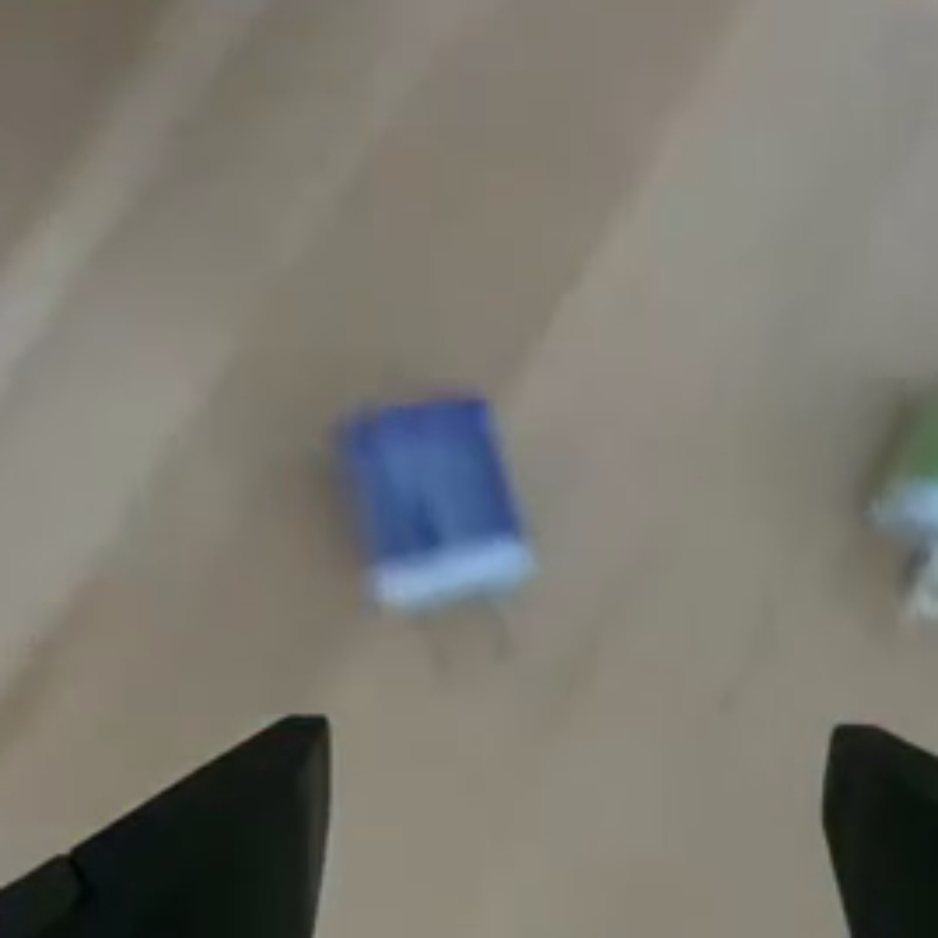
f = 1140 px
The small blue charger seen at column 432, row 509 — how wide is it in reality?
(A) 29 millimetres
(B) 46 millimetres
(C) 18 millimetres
A
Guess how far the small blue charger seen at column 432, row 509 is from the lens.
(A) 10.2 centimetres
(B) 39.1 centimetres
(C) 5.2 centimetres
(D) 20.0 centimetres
D
